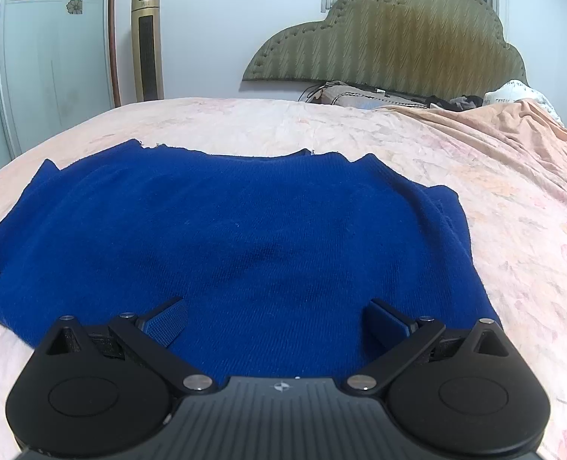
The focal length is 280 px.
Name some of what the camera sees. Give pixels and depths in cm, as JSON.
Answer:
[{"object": "rumpled orange blanket", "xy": [509, 135], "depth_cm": 47.0}, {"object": "gold tower heater", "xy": [147, 42], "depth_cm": 91.2}, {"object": "green padded headboard", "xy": [389, 42], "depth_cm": 111.1}]

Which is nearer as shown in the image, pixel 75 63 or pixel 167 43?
pixel 75 63

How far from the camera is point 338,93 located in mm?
1033

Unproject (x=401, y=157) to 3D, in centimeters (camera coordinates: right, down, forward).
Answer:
(15.8, -9.8, 34.4)

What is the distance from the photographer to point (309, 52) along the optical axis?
1.169 m

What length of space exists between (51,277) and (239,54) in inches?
55.03

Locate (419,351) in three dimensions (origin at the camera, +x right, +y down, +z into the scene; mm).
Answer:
(39, 35, 68)

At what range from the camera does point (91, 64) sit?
3.121 feet

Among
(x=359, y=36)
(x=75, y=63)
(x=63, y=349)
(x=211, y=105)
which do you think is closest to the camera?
(x=63, y=349)

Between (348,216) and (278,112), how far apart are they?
0.386 meters

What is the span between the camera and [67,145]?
392mm

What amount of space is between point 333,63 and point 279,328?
1.407 meters

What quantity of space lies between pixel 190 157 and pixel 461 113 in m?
0.661

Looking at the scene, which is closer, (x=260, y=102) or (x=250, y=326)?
(x=250, y=326)

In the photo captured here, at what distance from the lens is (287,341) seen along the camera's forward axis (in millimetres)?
127

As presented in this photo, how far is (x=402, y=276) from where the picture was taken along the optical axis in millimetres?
161

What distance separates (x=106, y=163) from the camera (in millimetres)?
277

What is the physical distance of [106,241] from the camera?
169mm
